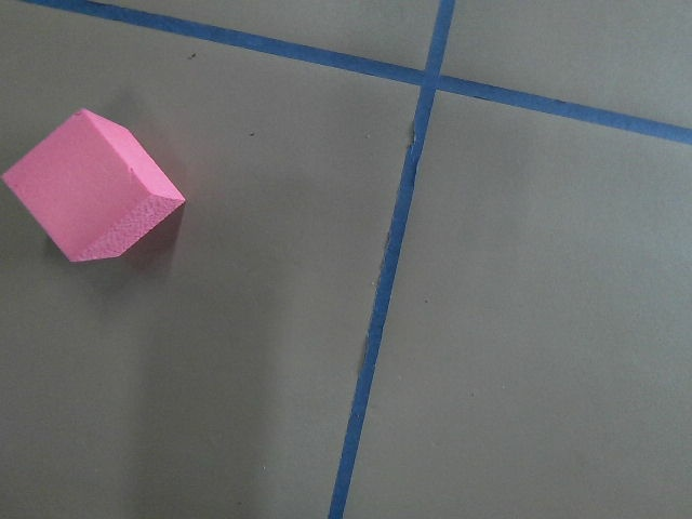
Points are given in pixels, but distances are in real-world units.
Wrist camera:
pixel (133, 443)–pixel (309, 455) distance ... 12.2 centimeters.
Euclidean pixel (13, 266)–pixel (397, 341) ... 26.6 centimeters.
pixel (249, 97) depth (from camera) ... 33.4 centimeters.
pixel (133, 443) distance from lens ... 34.5 centimeters.
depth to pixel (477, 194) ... 33.8 centimeters.
